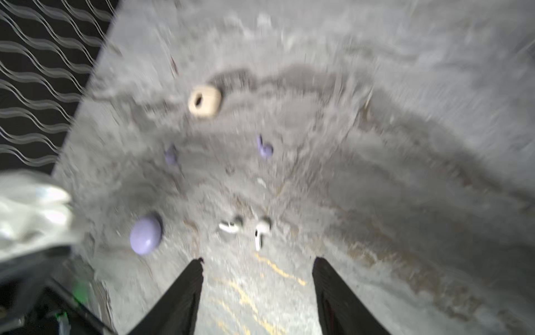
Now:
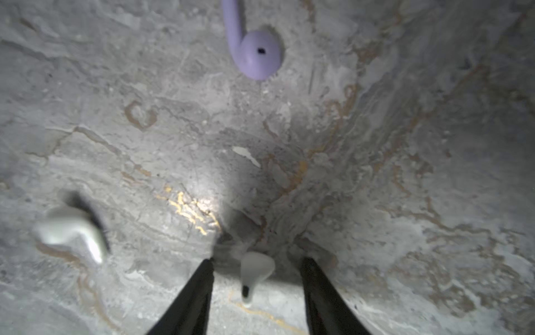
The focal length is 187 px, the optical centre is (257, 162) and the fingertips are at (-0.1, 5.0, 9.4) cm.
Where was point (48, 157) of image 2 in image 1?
[198, 185]
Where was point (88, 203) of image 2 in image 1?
[206, 202]
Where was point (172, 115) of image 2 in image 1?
[239, 170]
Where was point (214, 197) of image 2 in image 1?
[249, 198]
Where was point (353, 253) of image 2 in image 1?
[305, 225]
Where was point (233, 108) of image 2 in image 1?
[258, 167]
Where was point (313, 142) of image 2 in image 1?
[284, 177]
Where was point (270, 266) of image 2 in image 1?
[269, 231]
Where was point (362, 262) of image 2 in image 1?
[309, 230]
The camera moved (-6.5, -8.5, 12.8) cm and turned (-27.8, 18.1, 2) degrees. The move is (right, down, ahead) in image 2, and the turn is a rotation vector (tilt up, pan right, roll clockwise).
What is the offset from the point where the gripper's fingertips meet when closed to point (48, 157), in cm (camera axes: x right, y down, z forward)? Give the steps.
Same point in image 1: (198, 185)
Lens distortion: small, but non-square pixels can throw off triangulation
Depth by eye ≈ 9.2 cm
Right of the camera = (x - centre x) * depth / focal length = (48 - 257) * 9.2 / 187 = -10.3 cm
Down from the camera = (y - centre y) * depth / focal length = (157 - 162) * 9.2 / 187 = -0.2 cm
Offset = (right, down, depth) - fingertips = (-10.3, -0.2, 9.2) - (-0.1, 5.0, 9.4) = (-10.2, -5.2, -0.2) cm
Would the fingertips close on that exact spot? no
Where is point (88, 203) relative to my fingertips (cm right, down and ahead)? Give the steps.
Same point in image 1: (206, 202)
Lens distortion: small
Corrected for the turn = (206, 202) rotated by (27.8, -18.1, -2) degrees = (132, 111)
Disparity in y = 111 - 203 = -92 px
Pixels from centre = 111 - 162 = -51 px
Depth = (focal length * move down - pixels from centre * move ahead) / disparity = (187 * (-8.5) - (-51) * 12.8) / (-92) = (-1589.5 - (-652.8)) / (-92) = -936.7 / (-92) = 10.2 cm
Right of the camera = (x - centre x) * depth / focal length = (88 - 257) * 10.2 / 187 = -9.2 cm
Down from the camera = (y - centre y) * depth / focal length = (203 - 162) * 10.2 / 187 = 2.2 cm
Offset = (right, down, depth) - fingertips = (-9.2, 2.2, 10.2) - (-0.1, 5.0, 9.4) = (-9.1, -2.8, 0.8) cm
Would the fingertips close on that exact spot? no
